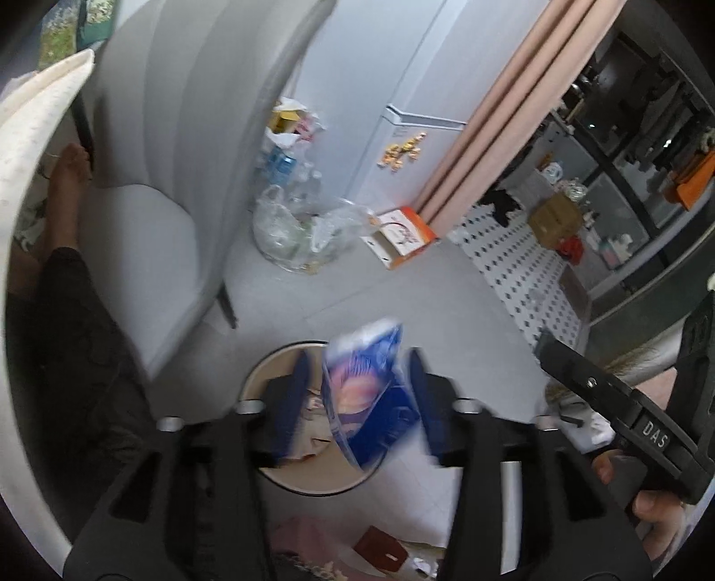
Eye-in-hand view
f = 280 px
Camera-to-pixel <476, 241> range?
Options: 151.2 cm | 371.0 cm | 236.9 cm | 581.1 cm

151.2 cm

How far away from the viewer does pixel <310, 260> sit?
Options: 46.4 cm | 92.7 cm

92.7 cm

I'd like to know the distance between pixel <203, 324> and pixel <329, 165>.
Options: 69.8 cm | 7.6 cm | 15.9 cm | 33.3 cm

69.8 cm

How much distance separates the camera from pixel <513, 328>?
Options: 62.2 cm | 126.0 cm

126.0 cm

